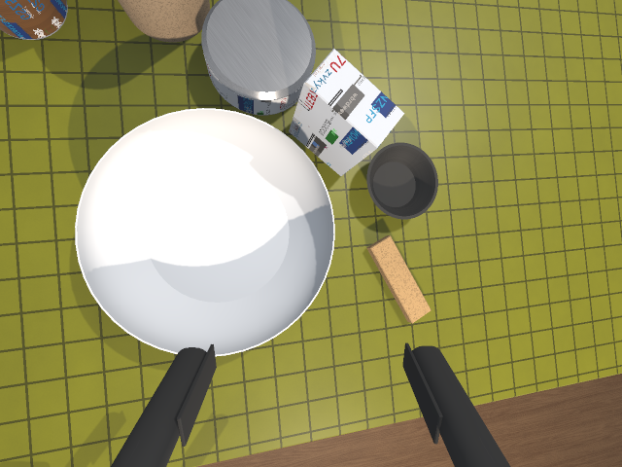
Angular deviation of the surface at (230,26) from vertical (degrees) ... 90°
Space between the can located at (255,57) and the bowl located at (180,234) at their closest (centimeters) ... 1.9 cm
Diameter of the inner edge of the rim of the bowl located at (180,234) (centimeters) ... 16.6 cm
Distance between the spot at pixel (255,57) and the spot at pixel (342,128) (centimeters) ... 9.0 cm
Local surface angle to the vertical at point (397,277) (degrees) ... 90°
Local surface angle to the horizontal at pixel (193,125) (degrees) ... 60°
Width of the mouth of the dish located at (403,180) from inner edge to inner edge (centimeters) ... 6.0 cm
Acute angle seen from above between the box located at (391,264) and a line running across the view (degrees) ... 60°
